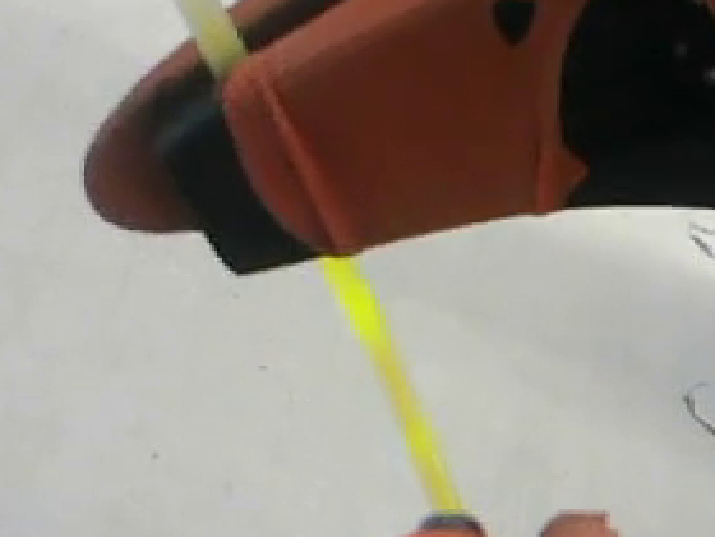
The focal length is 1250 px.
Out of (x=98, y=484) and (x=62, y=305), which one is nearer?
(x=98, y=484)

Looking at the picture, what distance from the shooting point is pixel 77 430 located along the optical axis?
362 millimetres

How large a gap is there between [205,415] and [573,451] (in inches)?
4.92

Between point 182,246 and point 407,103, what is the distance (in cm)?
27.6

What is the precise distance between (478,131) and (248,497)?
0.234 m

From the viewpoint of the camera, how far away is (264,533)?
359 mm

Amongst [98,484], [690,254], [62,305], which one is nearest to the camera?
[98,484]

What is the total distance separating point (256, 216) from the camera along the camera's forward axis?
0.165m

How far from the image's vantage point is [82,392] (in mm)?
371

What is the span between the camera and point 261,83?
152 millimetres

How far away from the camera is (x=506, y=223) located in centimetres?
48.4

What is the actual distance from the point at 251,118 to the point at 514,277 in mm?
319

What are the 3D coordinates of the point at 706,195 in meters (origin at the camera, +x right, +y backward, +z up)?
(0.045, -0.160, 0.010)

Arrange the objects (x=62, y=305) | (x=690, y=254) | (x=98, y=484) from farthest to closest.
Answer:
(x=690, y=254) → (x=62, y=305) → (x=98, y=484)

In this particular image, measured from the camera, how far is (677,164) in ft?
0.512

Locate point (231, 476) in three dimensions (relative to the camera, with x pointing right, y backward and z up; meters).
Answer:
(-0.036, -0.368, -0.060)

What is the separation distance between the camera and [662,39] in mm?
143

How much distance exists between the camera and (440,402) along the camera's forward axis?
0.413m

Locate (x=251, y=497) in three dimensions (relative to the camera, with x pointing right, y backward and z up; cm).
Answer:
(-3.0, -36.6, -6.5)

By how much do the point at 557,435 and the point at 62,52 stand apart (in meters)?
0.219

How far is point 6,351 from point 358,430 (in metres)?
0.105

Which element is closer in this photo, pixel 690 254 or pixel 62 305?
pixel 62 305
